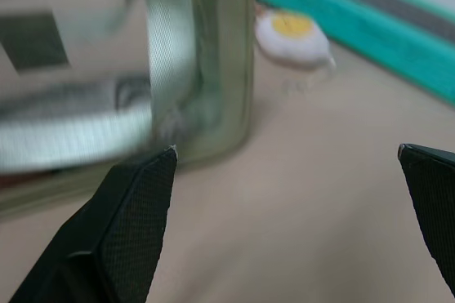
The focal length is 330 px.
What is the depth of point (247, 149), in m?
0.269
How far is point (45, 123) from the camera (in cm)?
17.8
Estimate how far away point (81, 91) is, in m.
0.183
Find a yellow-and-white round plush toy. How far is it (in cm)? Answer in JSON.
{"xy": [289, 37], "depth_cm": 35.7}
